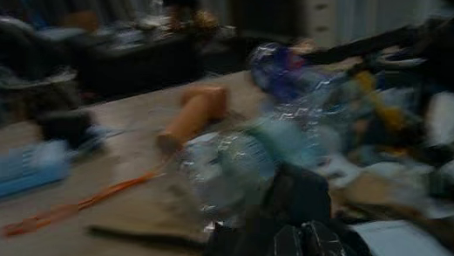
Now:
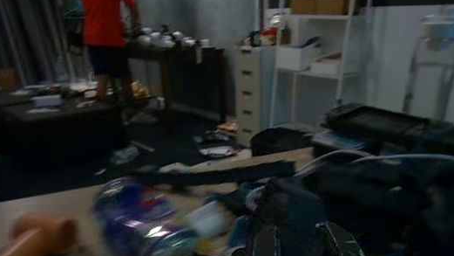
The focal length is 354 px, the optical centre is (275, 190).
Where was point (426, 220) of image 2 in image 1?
out of view
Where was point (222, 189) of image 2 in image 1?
[346, 64]
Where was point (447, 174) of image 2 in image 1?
out of view
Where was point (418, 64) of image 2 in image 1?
out of view
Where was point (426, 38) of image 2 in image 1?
out of view
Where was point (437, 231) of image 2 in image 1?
out of view
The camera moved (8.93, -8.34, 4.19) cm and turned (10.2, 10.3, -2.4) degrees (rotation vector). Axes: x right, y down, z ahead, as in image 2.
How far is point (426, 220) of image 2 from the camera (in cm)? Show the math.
Same point in image 1: out of view, so can't triangulate
Depth ≈ 31.1 cm
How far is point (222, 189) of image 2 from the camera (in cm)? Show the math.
Same point in image 1: (346, 64)
Lens distortion: small
Without the rotation = (346, 64) rotated by (-10.2, -10.3, 2.4) degrees = (283, 135)
Parallax in x = 283 − 222 = 61 px
Pixels from centre = 283 − 275 = 8 px
Depth = (focal length × move right − pixels from centre × move ahead) ÷ parallax = (354 × 8.93 − 8 × 4.19) ÷ 61 = (3161.22 − 33.52) ÷ 61 = 3127.7 ÷ 61 = 51.3 cm
